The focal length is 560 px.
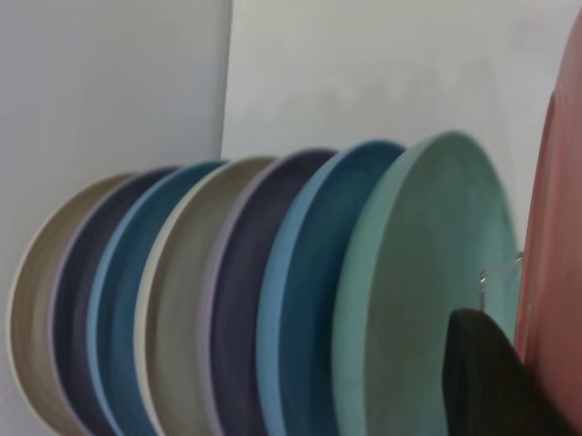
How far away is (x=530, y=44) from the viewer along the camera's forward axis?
0.43 meters

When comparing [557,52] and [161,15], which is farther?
[161,15]

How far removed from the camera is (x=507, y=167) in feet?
1.43

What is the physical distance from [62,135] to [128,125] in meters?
0.07

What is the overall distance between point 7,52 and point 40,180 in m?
0.11

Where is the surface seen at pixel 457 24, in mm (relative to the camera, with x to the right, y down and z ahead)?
(135, -171, 476)

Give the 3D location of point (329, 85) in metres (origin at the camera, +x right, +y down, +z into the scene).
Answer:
(0.032, -0.141, 0.563)

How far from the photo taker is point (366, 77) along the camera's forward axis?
1.753 feet

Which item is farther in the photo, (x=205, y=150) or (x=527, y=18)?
(x=205, y=150)

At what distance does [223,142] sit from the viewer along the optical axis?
0.67 meters

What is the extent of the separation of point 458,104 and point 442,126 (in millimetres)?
22

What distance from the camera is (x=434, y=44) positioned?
1.605ft

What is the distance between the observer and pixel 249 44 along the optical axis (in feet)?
2.13

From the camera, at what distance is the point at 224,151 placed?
26.08 inches

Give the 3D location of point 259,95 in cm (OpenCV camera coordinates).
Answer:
(-4.3, -14.7, 63.1)

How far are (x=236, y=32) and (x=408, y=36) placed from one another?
24.2 centimetres

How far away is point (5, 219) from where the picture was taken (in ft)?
1.55

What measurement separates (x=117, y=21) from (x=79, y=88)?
0.285 feet

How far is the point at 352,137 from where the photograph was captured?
1.765ft

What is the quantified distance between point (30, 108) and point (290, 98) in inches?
9.90
